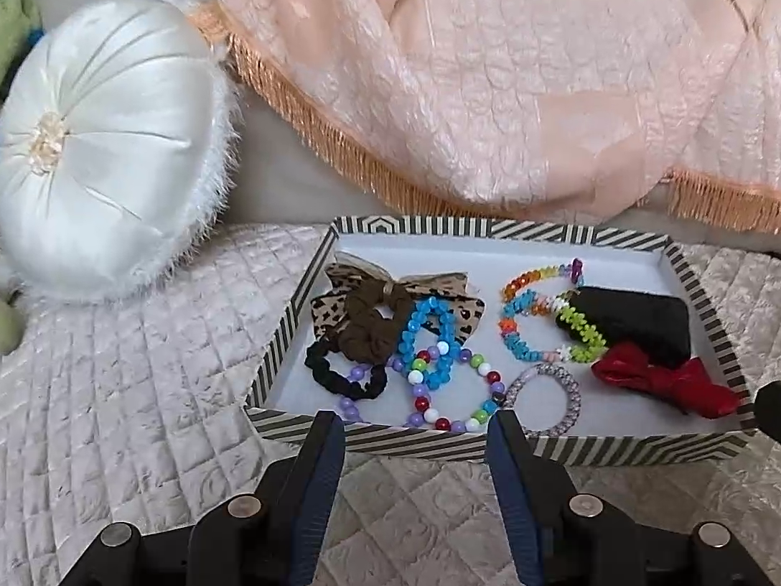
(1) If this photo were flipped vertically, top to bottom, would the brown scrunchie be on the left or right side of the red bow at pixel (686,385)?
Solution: left
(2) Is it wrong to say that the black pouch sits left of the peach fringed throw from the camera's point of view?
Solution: yes
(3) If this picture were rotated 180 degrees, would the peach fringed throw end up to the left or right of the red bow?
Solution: right
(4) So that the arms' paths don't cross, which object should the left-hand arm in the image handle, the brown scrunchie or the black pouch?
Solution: the brown scrunchie
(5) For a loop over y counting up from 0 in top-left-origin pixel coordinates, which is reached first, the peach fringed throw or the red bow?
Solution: the peach fringed throw
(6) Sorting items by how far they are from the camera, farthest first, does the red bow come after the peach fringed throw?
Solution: yes
